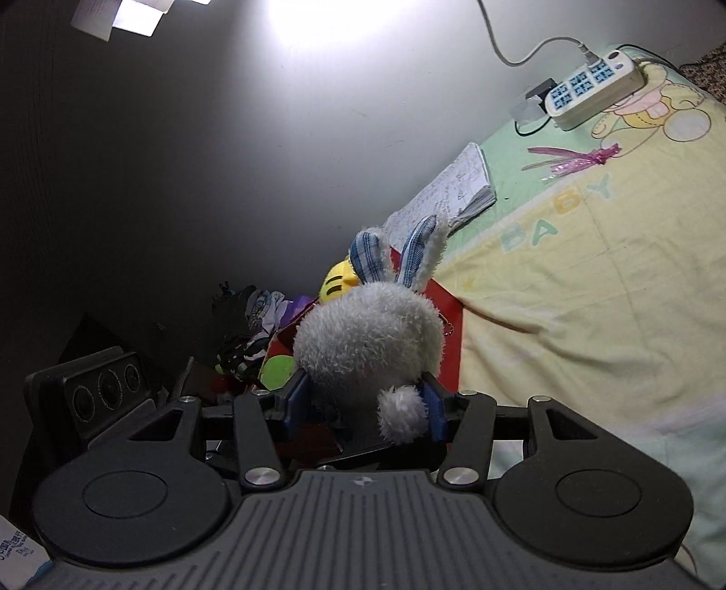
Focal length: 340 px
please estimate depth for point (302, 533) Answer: ~0.043 m
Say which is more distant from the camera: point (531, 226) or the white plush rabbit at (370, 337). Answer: point (531, 226)
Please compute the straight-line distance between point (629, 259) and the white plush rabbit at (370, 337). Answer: ~0.255 m
